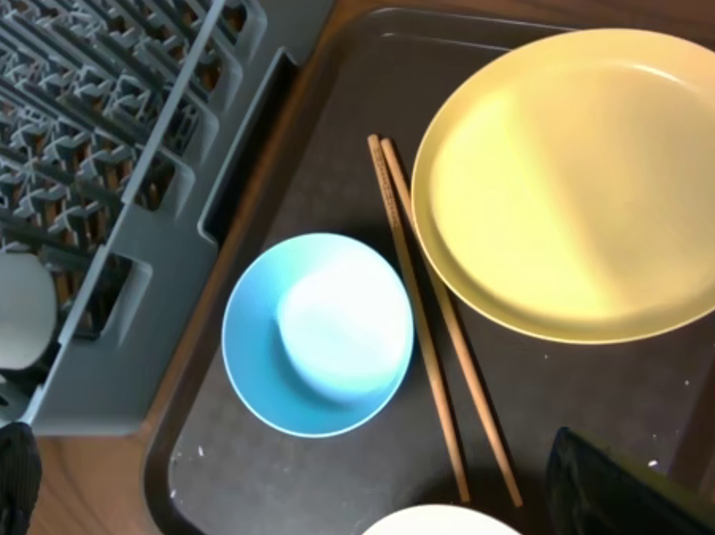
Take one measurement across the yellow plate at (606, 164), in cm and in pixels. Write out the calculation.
Actual span ≈ 18.1 cm
Edges: (604, 30), (604, 342)
Apparent span = 342 − 30 = 312 px
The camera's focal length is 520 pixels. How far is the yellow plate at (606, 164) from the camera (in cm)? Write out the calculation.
Depth = focal length × actual span ÷ apparent span = 520 × 18.1 ÷ 312 = 30.2 cm
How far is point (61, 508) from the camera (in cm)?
41.3
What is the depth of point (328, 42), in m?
0.40
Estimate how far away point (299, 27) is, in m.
0.38
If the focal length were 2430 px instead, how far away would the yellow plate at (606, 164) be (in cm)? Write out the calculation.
Depth = focal length × actual span ÷ apparent span = 2430 × 18.1 ÷ 312 = 141.0 cm
